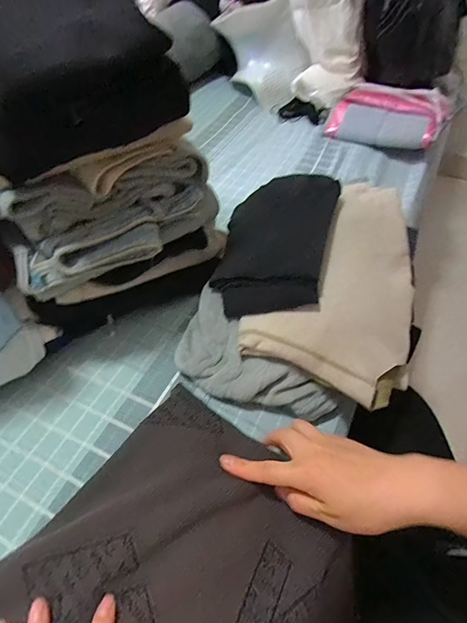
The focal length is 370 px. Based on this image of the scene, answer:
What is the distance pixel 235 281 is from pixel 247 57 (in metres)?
0.961

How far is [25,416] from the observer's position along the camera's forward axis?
1.455 feet

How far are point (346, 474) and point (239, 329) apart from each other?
204mm

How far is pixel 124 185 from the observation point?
454 mm

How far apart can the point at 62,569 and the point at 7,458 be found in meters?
0.171

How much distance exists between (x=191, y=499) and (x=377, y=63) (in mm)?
1150

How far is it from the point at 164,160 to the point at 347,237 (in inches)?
10.52

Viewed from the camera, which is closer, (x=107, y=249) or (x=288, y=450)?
(x=288, y=450)

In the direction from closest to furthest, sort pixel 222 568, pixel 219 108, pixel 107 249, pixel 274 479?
pixel 222 568 < pixel 274 479 < pixel 107 249 < pixel 219 108

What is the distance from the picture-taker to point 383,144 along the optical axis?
0.877 metres

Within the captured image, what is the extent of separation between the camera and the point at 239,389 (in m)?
0.442

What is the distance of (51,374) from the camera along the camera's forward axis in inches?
18.77

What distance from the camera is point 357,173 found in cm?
80.0

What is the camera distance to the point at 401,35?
36.76 inches

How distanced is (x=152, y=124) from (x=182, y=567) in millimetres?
445

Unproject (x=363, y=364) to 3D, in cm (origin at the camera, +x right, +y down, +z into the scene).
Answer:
(15.1, 6.2, 42.7)

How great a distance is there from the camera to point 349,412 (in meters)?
0.487

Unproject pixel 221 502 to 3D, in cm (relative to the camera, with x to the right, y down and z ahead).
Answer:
(-1.1, 17.5, 33.9)

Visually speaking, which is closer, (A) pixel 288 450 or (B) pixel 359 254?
(A) pixel 288 450

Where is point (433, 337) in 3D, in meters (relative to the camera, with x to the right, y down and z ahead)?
(0.606, 0.078, 1.119)

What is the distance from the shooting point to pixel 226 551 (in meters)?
0.315

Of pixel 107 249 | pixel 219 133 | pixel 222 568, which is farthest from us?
pixel 219 133

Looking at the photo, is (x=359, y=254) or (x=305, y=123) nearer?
(x=359, y=254)
